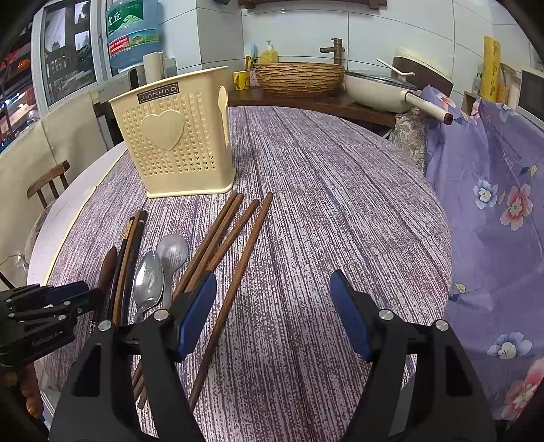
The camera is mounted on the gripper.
So is the brown chopsticks at (227,240) further from the camera than 40 cm, would you say?
no

Find the depth of the purple striped cloth at (323,204). A rough figure will do.
~24 cm

How far off is the pan at (377,88) from whoever took this picture? A rough figure will do.
~51 cm

Could you estimate how far the surface at (186,381) is from the camera? A rough figure will do.
~11 cm

Find the distance between the metal spoons at (160,269) and the camera. A rough figure will do.
~17 cm

Find the depth of the surface at (337,119). A rough figure will do.
~48 cm

Tell me how far into the scene the surface at (188,389) sits, measured from the camera. A rough figure will do.
~10 cm

